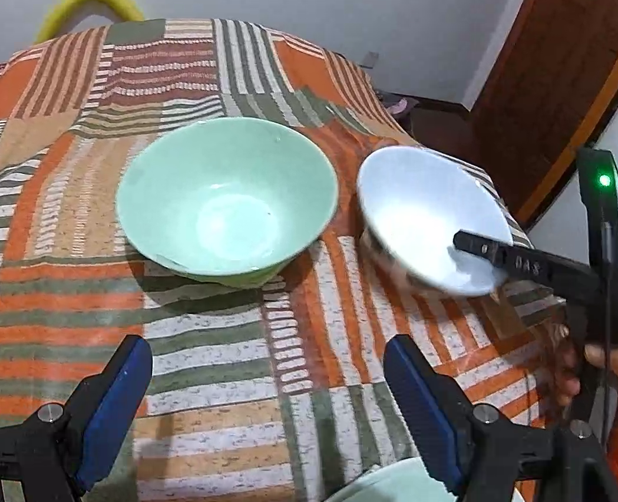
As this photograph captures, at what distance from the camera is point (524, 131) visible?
169.4 centimetres

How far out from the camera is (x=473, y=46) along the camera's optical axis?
174.3cm

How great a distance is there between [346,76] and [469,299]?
1.696ft

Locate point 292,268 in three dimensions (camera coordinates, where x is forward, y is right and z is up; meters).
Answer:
(0.244, -0.011, -0.012)

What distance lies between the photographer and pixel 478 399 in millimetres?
227

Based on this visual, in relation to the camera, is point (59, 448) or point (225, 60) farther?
point (225, 60)

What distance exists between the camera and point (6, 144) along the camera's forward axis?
0.331 metres

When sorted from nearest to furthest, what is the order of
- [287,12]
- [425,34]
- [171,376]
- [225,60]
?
1. [171,376]
2. [225,60]
3. [287,12]
4. [425,34]

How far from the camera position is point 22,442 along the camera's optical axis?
0.182ft

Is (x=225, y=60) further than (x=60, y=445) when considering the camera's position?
Yes

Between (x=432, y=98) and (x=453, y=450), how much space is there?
2.276 m

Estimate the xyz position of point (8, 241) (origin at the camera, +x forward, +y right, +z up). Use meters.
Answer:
(0.206, -0.228, 0.006)

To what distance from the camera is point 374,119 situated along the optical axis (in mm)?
559

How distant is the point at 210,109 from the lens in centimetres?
39.9

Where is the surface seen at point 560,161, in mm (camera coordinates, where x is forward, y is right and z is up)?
(1044, 915, 310)

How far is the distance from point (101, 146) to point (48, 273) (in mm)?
167

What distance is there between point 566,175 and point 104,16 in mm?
1760

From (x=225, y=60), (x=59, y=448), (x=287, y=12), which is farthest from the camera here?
(x=287, y=12)

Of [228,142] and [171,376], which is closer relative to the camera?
[171,376]

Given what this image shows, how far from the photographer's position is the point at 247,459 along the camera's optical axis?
16.7 centimetres

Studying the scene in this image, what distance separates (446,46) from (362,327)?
2.017m

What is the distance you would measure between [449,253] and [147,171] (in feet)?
0.826

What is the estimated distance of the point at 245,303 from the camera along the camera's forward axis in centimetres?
22.3
